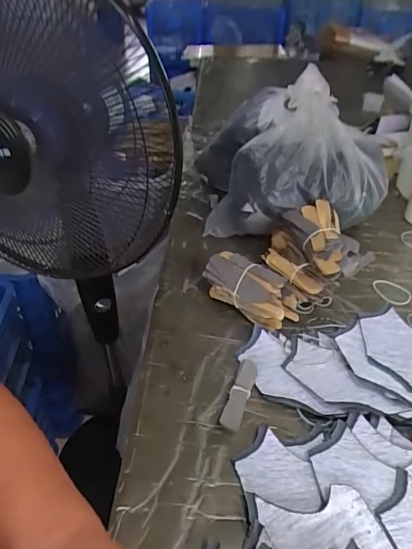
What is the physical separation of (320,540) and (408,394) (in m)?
0.17

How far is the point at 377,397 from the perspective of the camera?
17.64 inches

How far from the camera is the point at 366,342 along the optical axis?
50.5 centimetres

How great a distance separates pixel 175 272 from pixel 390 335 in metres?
0.30

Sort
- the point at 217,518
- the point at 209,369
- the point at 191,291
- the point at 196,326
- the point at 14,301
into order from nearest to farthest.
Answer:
the point at 217,518
the point at 209,369
the point at 196,326
the point at 191,291
the point at 14,301

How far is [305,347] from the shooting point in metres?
0.52

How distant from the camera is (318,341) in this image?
524mm

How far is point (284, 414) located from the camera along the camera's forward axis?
0.46 meters

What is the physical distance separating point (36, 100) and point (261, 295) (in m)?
0.35

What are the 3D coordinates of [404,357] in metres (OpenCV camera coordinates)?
(0.221, 0.093, 0.485)

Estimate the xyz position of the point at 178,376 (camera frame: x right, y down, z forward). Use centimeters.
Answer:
(-3.1, 11.5, 48.7)

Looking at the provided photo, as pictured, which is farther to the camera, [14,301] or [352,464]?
[14,301]

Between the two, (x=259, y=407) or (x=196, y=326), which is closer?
(x=259, y=407)

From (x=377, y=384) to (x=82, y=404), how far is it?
100.2 centimetres

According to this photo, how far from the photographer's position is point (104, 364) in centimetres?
96.7

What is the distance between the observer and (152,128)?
0.54m

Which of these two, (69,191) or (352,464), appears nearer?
(352,464)

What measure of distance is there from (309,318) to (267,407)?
163 mm

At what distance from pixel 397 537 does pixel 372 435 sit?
0.308 feet

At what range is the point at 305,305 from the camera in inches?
23.41

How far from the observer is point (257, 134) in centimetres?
69.4

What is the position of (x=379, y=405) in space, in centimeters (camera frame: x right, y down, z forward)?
(17.7, 13.4, 44.1)

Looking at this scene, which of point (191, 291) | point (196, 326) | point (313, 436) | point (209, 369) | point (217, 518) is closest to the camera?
point (217, 518)
